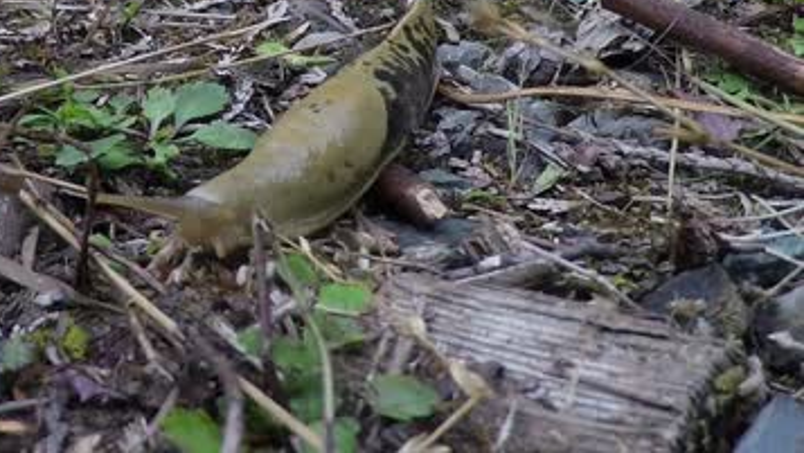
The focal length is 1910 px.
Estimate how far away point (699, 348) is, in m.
0.590
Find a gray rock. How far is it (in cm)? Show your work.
Location: (701, 303)
Opposite edges: (645, 296), (748, 314)
Size in the image = sqrt((748 - 645)^2 + (314 - 296)^2) = 105 px
True size ≈ 3.4 cm
Depth = focal length * true size / size in the image = 1910 * 3.4 / 105 = 61.8 cm
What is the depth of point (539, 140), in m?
0.742
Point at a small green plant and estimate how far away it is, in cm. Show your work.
Location: (140, 127)
Opposite edges: (25, 127), (251, 131)
Size in the image = sqrt((251 - 25)^2 + (131 - 127)^2) = 226 px
True size ≈ 8.5 cm
Depth = focal length * true size / size in the image = 1910 * 8.5 / 226 = 71.8 cm
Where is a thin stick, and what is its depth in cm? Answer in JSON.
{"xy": [118, 66], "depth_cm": 77.5}
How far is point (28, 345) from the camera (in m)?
0.595
